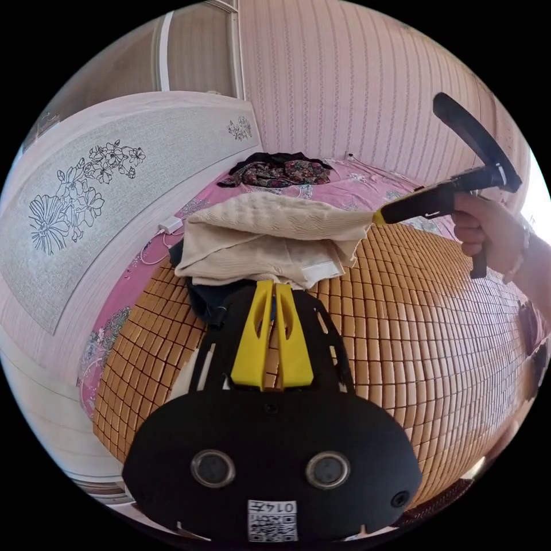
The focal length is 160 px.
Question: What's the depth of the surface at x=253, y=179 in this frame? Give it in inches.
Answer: 27.4

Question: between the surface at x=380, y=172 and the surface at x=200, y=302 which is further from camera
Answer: surface at x=380, y=172

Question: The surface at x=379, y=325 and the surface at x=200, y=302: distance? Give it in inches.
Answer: 13.6

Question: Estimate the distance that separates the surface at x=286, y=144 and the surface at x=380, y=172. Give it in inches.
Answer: 35.5

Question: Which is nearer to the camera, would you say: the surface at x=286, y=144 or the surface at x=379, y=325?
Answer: surface at x=379, y=325

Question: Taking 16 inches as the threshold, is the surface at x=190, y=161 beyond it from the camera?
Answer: Yes.

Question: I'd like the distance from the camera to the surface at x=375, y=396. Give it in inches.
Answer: 7.7

